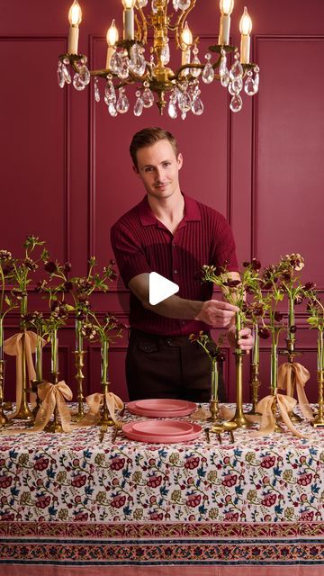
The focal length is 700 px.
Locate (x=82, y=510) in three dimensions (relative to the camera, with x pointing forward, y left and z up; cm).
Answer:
(185, 21, -59)

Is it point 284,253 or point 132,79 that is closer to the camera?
point 132,79

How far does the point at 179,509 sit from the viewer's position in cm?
184

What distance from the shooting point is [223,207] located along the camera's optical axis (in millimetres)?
4348

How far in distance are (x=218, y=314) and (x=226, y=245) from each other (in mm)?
643

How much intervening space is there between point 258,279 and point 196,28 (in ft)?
8.48

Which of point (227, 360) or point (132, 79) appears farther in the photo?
point (227, 360)

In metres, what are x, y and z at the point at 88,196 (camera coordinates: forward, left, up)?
(4.32, 0.45, 0.56)

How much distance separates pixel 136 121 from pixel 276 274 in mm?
2346

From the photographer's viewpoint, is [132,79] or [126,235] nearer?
[132,79]

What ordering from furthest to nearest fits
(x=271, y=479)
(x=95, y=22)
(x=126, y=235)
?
1. (x=95, y=22)
2. (x=126, y=235)
3. (x=271, y=479)

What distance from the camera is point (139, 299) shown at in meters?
2.88

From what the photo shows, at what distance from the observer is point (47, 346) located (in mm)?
4305

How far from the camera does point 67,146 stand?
4.29m

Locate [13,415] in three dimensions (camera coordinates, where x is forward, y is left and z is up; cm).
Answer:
(234, 49, -43)

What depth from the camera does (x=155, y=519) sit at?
1.84m

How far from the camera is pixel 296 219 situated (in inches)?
172

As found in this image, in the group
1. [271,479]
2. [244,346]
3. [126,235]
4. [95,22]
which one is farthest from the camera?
[95,22]

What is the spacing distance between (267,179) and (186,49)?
6.77 feet

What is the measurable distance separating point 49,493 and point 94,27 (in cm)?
322

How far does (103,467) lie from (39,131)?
9.49ft

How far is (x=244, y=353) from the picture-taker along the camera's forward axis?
221cm

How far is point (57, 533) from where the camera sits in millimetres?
1838
